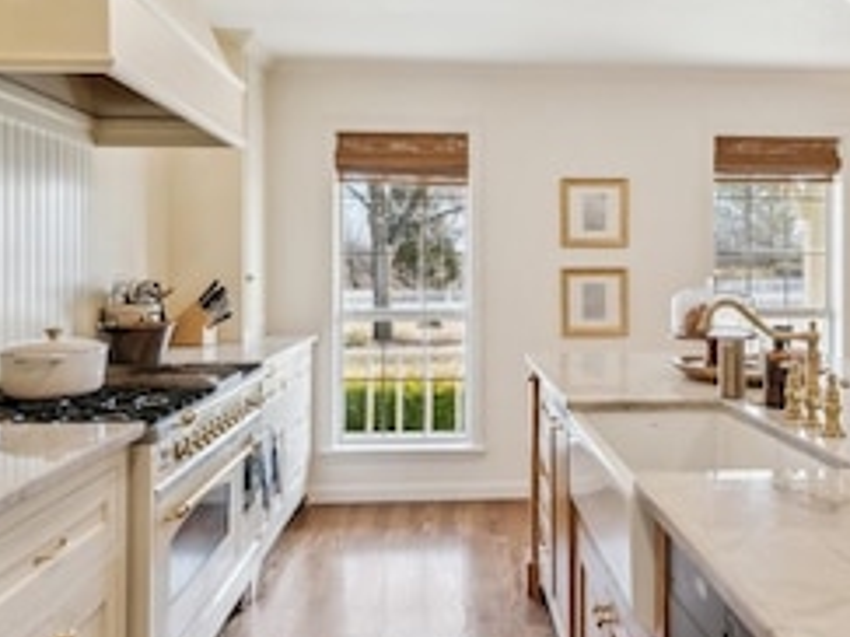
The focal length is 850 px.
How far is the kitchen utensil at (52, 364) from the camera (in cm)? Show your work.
Edge pixels: (0, 365), (107, 365)
True span ≈ 29.6 cm
Span in pixels = 107 - 0 = 107 px
Distance from the camera = focal length * true span / span in pixels = 850 * 29.6 / 107 = 235.1 cm
